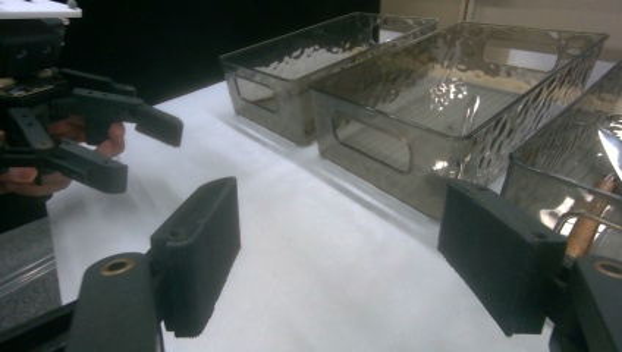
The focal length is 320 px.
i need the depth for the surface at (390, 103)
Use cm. 38 centimetres.
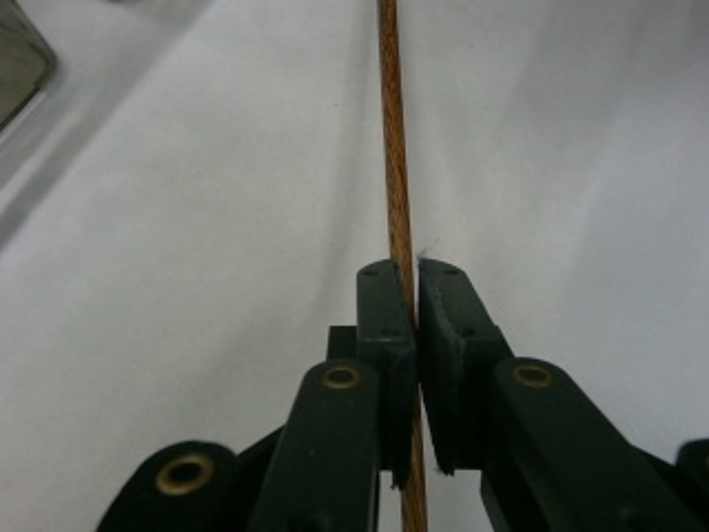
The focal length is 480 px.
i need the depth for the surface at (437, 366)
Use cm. 8 centimetres.
